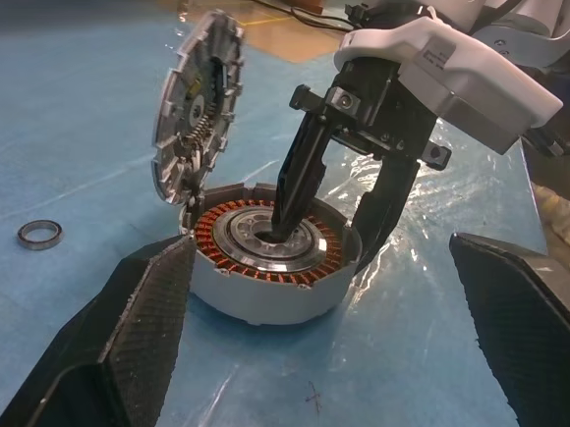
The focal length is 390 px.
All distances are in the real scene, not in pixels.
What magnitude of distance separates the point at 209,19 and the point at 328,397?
0.163 meters

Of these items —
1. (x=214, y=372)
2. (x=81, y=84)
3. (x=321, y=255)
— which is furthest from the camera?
(x=81, y=84)

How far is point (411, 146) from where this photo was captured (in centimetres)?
18.3

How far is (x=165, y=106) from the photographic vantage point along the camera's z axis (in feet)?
0.458

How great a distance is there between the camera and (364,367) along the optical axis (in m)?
0.181

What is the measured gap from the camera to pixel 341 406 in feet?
0.535

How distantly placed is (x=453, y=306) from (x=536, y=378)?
171 mm

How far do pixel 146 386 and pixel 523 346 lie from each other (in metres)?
0.071

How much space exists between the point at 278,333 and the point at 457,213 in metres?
0.211

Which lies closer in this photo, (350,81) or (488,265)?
(488,265)

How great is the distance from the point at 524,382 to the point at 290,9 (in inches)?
39.23

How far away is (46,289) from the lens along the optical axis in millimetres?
177

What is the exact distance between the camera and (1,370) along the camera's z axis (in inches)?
5.67

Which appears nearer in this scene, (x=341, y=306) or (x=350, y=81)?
(x=350, y=81)

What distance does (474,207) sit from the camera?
340 millimetres

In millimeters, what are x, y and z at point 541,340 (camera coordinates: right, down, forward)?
(45, 22, 67)

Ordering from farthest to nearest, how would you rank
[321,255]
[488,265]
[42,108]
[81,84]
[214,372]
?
[81,84] → [42,108] → [321,255] → [214,372] → [488,265]

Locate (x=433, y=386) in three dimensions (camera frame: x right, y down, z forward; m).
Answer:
(0.070, 0.082, 0.181)

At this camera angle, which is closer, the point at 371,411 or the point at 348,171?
the point at 371,411

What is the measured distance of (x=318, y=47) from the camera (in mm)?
707

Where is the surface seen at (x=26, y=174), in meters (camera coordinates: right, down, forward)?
(-0.164, -0.025, 0.239)

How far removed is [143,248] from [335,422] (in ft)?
0.388

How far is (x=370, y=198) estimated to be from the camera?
0.206 m
